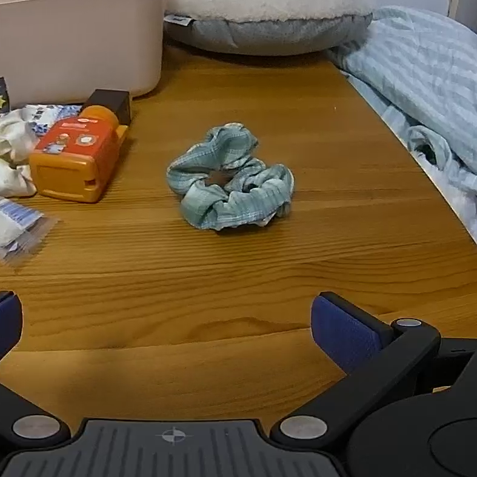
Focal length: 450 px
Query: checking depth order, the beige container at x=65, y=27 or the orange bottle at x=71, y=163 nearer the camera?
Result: the orange bottle
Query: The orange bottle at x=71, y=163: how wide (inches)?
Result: roughly 2.2 inches
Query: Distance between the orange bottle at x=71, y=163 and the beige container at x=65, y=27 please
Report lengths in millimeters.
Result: roughly 141 millimeters
